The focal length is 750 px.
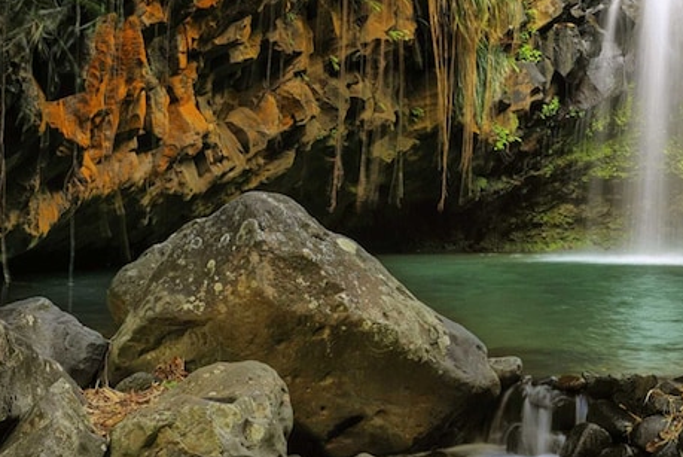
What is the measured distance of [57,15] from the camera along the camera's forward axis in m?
6.32

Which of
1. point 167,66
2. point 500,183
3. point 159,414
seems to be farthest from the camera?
point 500,183

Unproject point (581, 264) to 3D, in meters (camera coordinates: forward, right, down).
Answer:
(12.27, 4.03, 0.60)

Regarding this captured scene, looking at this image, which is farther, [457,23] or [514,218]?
[514,218]

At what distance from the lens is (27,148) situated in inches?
279

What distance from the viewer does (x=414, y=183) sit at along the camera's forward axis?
1353cm

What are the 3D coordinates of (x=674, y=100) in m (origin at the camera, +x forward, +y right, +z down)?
(13.63, 6.30, -2.43)

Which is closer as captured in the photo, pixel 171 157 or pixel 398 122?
pixel 171 157

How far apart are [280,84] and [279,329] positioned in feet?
20.3

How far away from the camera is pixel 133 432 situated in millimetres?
3031

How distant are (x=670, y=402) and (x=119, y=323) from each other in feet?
11.0

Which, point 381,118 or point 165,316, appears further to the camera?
point 381,118

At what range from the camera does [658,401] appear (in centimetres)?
419

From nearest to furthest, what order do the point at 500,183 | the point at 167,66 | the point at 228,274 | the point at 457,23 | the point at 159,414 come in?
the point at 159,414 → the point at 228,274 → the point at 167,66 → the point at 457,23 → the point at 500,183

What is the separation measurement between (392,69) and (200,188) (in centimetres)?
346

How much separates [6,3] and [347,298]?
3561mm

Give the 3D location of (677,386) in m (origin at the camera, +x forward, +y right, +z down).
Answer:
(4.34, 2.03, 0.96)

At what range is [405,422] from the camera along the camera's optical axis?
4179mm

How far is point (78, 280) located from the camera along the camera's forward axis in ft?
33.6

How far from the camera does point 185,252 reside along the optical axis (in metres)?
4.44

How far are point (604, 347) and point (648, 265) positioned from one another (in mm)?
6517

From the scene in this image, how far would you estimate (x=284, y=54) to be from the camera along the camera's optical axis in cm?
955

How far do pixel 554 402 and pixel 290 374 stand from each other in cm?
160
